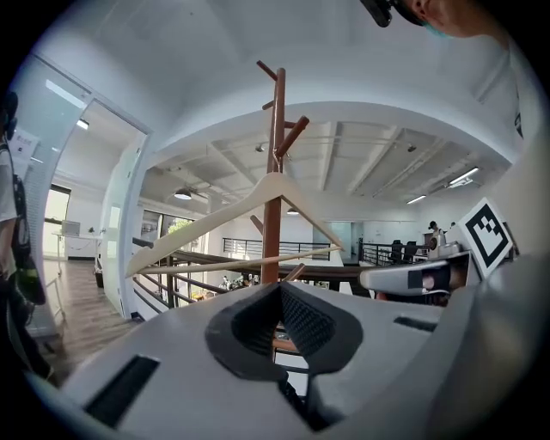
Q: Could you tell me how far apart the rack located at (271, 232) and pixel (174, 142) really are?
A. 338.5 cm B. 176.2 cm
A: B
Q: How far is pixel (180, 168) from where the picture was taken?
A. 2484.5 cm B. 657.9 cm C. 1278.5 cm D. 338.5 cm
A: D
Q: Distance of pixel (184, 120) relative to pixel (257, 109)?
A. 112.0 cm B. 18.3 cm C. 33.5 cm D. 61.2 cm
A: A
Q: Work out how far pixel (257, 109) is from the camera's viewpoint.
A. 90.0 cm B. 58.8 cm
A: A
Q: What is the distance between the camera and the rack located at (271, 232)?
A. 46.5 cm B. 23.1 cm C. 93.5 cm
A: B
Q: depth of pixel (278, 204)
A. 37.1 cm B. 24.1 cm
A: B
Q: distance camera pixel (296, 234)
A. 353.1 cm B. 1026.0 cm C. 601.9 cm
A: C
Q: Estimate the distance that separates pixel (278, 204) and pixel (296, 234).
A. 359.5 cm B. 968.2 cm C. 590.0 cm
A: C
